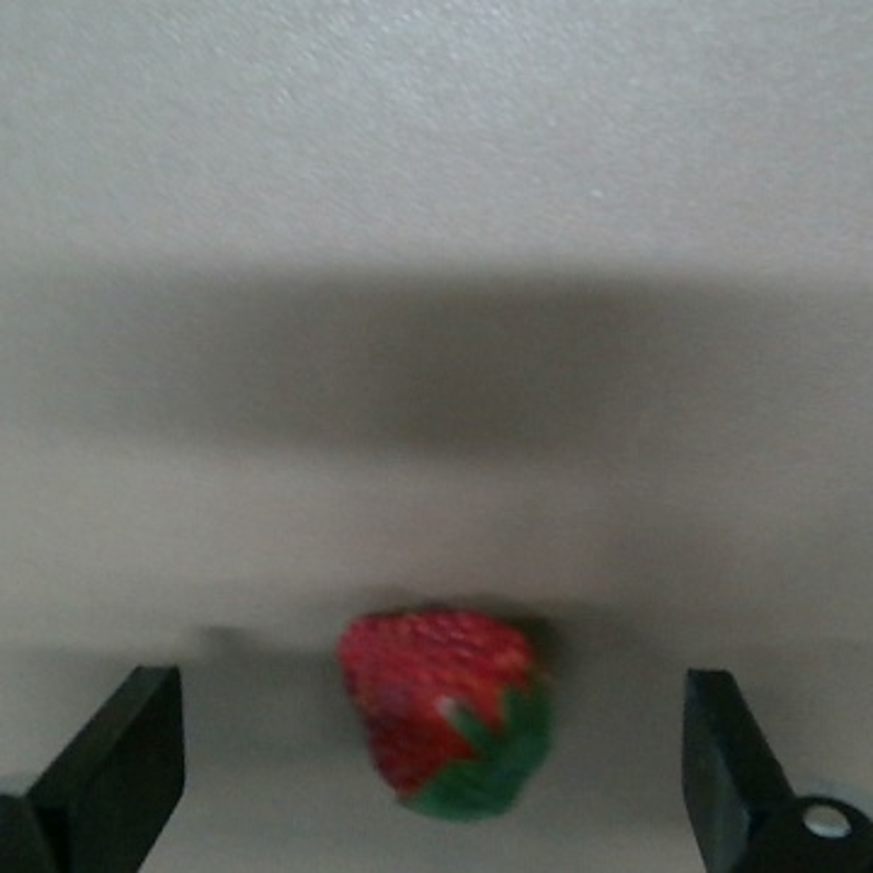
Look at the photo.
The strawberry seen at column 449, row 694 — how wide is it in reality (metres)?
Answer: 0.030 metres
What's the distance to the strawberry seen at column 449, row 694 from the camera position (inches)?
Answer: 5.7 inches
